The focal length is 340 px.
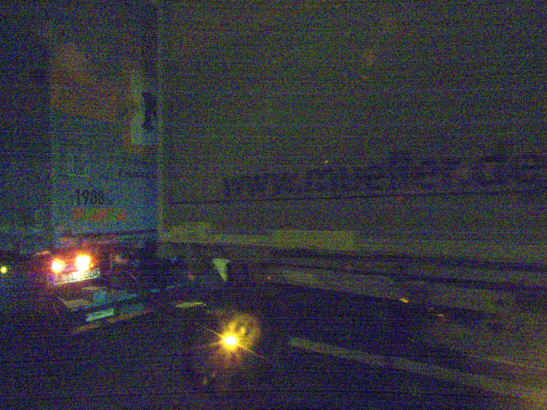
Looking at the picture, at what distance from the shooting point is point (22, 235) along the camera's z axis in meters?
3.64

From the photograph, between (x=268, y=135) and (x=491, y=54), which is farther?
(x=268, y=135)

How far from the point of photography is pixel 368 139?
4.83 ft

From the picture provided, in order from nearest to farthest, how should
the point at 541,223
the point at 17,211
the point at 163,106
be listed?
the point at 541,223 → the point at 163,106 → the point at 17,211

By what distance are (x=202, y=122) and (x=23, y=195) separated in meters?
2.65

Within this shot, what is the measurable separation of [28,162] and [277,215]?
3.18 m

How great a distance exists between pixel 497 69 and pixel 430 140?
13.1 inches

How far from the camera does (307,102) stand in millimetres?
1588

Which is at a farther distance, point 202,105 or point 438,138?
point 202,105

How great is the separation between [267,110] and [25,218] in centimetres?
312

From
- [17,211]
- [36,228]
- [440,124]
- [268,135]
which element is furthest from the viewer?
[17,211]

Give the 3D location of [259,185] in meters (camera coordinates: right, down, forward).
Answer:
(-0.08, -0.11, 1.97)

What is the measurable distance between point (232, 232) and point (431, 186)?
1146 millimetres

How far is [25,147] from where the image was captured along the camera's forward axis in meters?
3.64

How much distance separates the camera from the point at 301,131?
1.63 metres

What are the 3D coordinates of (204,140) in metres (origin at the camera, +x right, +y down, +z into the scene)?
(-0.44, -0.39, 2.17)

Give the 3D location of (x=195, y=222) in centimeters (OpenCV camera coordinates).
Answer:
(-50, 11, 221)

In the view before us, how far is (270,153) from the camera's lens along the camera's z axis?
178cm

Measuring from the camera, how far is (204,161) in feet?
7.14

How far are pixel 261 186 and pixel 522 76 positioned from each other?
128 centimetres

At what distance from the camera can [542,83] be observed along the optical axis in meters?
1.12

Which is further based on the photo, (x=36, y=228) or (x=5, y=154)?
(x=5, y=154)

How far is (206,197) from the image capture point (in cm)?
216
